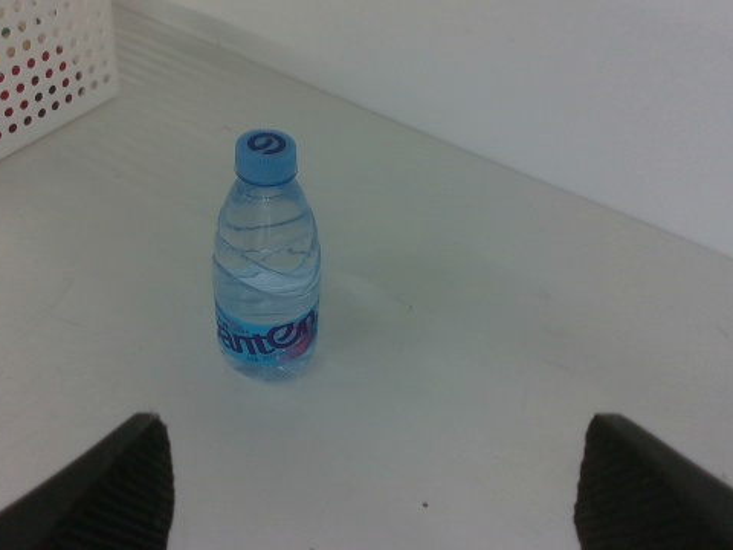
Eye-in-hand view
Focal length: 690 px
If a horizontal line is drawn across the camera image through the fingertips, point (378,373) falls above it.
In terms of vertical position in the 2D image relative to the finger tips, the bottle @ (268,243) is further up.
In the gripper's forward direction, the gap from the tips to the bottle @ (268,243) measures 10.3in.
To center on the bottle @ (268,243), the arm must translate left.
